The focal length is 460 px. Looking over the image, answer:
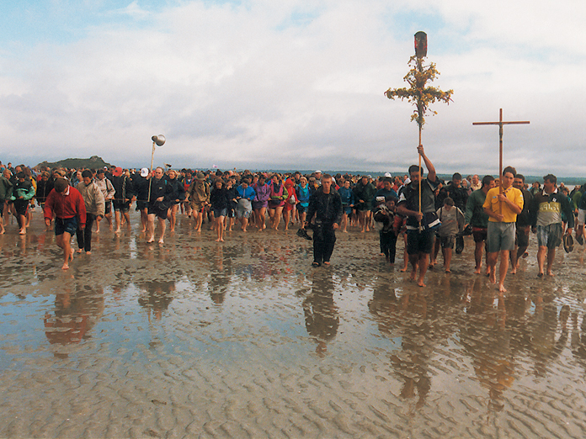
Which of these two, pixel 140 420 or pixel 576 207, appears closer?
pixel 140 420

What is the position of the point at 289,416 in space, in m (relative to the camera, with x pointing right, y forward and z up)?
(-0.03, 3.38, -1.44)

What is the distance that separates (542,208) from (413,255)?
285cm

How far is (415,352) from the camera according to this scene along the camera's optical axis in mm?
4639

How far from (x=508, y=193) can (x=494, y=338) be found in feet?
10.6

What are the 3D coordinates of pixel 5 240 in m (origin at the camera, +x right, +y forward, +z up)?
(-7.34, 11.74, -0.53)

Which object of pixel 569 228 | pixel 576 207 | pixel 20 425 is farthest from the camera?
pixel 576 207

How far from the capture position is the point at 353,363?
4327 mm

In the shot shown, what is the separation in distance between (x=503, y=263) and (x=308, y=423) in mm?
5355

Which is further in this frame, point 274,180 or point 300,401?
point 274,180

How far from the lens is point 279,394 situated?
369 cm

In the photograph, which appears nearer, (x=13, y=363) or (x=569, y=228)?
(x=13, y=363)

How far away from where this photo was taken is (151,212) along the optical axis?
11680 mm

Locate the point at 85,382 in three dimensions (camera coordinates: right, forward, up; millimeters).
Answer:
(-1718, 3813, -1348)

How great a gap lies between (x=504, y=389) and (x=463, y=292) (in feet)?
11.8

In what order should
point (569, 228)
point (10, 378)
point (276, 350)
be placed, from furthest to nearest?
1. point (569, 228)
2. point (276, 350)
3. point (10, 378)

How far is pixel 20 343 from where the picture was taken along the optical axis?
4650 mm

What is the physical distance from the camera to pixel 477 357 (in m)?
4.53

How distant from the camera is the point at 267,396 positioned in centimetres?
366

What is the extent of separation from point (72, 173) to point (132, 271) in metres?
15.9

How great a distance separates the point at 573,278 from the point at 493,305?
3062 mm

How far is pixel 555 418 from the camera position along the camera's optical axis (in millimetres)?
3400

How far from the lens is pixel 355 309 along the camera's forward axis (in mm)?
6236
